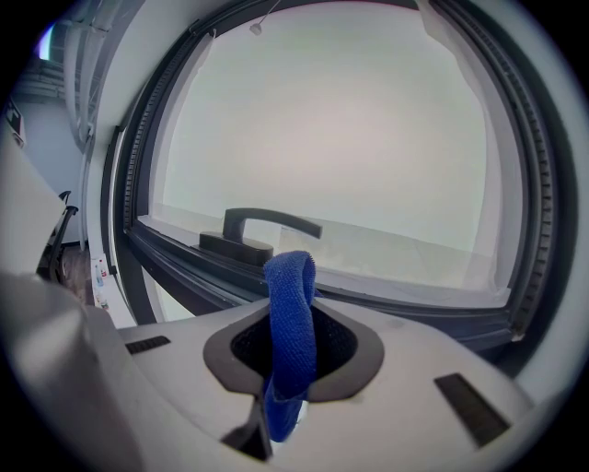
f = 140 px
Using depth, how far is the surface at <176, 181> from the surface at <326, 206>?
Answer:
About 13.4 inches.
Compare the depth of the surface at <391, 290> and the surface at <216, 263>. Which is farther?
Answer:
The surface at <216, 263>.
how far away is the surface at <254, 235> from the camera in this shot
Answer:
About 7.7 inches.
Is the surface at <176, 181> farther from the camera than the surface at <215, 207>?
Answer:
Yes.
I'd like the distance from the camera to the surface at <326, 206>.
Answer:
About 6.4 inches.
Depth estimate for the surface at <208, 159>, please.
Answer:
About 8.5 inches.
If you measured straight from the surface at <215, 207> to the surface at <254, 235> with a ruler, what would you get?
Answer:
About 3.7 inches.
